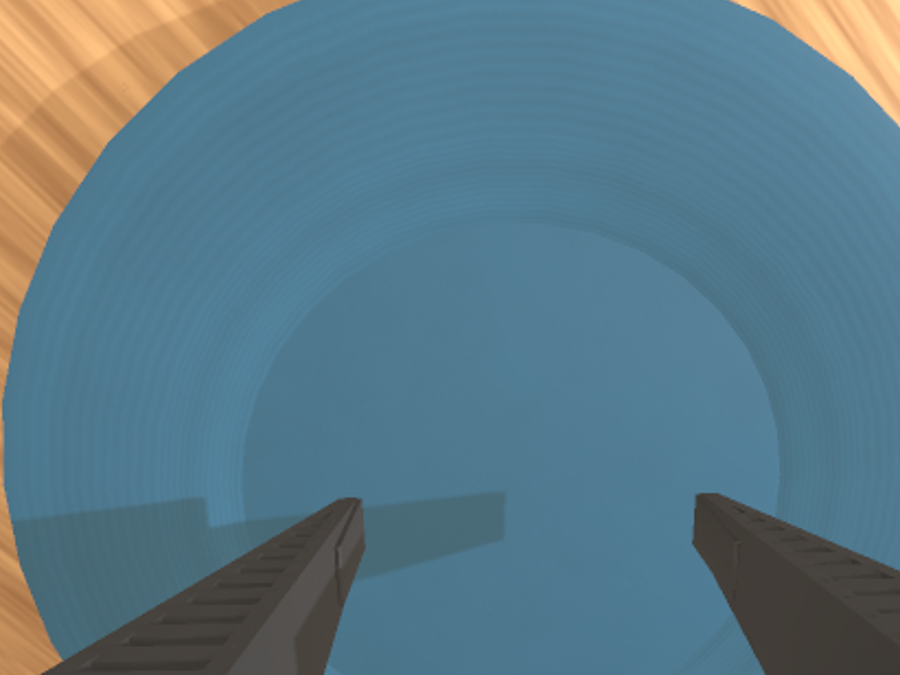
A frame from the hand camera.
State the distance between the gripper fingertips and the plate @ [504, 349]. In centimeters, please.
4.3 centimetres.
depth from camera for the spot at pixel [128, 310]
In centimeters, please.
15.7 centimetres.
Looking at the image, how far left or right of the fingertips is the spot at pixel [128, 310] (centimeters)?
Left by 9.2 centimetres.
